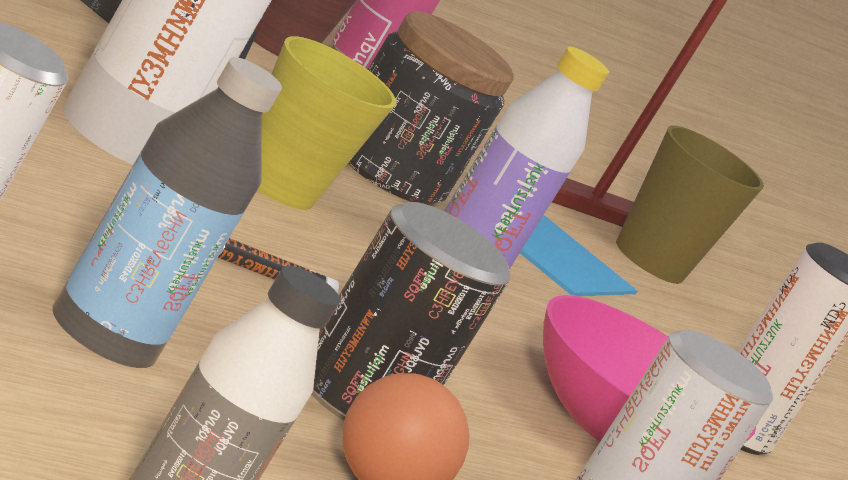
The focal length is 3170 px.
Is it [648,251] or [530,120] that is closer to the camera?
[530,120]

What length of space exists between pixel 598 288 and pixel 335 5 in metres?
0.27

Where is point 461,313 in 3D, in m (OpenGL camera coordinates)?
(0.020, -0.039, -1.678)

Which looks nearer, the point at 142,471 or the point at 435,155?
the point at 142,471

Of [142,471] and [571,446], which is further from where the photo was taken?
[571,446]

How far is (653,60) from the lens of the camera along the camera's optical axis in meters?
2.81

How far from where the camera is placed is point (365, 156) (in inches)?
81.58

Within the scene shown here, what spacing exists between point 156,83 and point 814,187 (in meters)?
1.00

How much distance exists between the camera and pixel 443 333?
1.68 metres

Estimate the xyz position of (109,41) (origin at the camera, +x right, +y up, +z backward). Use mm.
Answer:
(-185, 116, -1862)

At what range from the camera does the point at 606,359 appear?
1.96 meters

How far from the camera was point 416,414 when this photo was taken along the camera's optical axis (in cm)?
160.3

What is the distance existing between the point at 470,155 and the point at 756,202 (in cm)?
53.1

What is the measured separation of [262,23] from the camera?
7.241ft

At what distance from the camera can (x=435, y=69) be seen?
2051 millimetres

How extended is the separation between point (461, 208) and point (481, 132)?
0.12m

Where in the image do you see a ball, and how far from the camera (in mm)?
[405, 430], 1600 mm

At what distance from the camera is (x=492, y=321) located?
1.97 m
